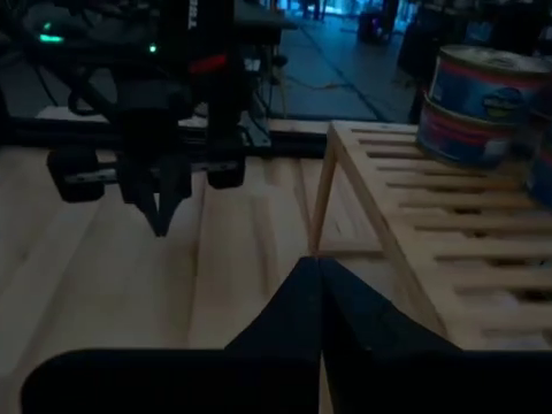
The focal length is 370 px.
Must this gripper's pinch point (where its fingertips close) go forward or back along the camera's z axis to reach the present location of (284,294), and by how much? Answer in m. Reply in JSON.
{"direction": "back", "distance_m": 0.030}

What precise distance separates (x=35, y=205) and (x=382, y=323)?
54.8 centimetres

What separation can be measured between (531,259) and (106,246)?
1.378 ft

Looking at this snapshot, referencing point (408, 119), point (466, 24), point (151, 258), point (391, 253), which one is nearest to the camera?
point (391, 253)

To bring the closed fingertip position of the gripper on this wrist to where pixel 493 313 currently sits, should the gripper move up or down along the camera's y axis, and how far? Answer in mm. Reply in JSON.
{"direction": "down", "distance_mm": 34}

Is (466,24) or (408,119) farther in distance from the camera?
(466,24)

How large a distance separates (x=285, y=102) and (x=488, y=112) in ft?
9.792

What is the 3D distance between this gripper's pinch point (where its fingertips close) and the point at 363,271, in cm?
35.6

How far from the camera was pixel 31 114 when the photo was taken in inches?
28.45

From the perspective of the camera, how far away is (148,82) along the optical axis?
1.234 ft

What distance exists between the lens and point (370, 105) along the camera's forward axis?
3320 millimetres

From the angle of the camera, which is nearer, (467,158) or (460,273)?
(460,273)

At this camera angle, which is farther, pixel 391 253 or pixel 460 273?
pixel 391 253

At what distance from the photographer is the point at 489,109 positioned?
0.930 feet

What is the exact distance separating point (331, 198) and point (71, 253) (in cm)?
36.1

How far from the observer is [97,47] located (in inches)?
14.45

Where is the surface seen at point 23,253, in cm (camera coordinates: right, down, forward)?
(-28.4, 5.2, 41.9)

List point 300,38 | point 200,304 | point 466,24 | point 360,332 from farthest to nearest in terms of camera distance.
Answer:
point 300,38
point 466,24
point 200,304
point 360,332

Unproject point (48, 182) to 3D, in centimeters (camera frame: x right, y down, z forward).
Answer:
(-33.1, -3.6, 54.5)

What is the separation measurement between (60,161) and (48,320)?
0.149 meters

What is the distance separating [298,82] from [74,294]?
3.575 meters

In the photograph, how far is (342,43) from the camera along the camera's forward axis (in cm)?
521.1

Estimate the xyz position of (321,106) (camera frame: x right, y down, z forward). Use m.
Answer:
(0.391, -0.862, 3.193)

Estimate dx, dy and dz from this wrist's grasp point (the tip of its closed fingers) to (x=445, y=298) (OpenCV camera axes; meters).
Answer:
(0.075, 0.028, 0.079)

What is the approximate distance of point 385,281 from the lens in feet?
1.436

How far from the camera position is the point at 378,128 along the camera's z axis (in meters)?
0.380

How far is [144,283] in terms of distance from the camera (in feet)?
1.312
